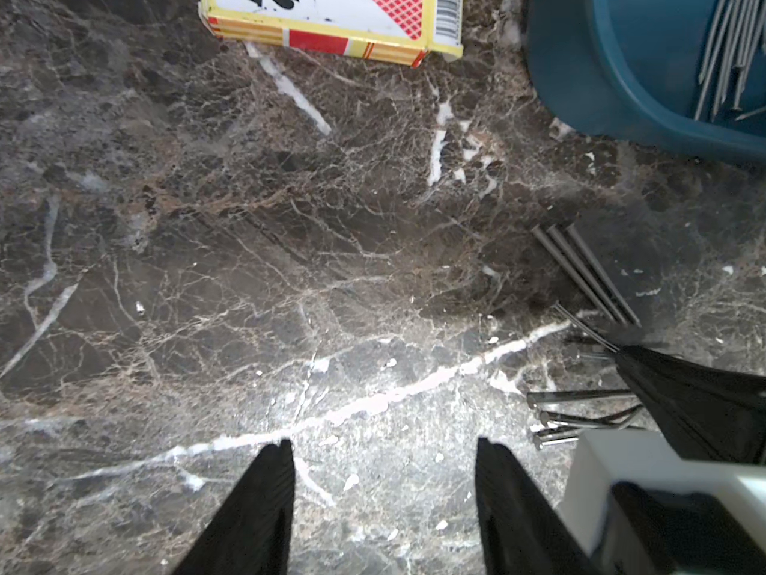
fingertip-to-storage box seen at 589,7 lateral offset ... 2.8 inches right
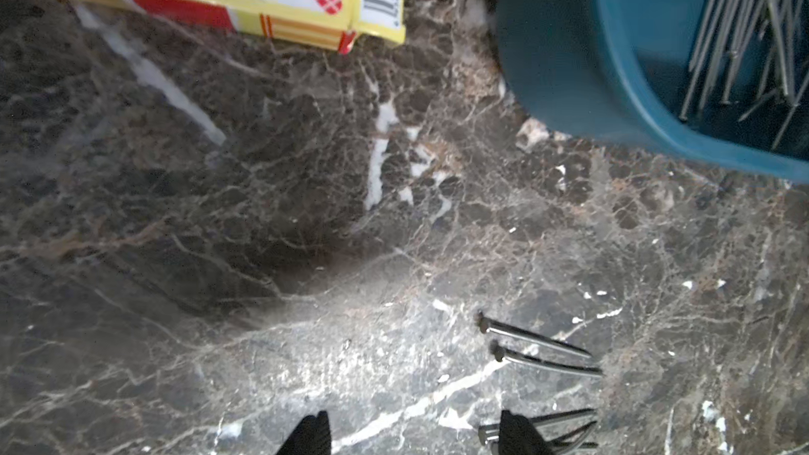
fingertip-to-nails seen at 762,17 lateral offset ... 7.0 inches right
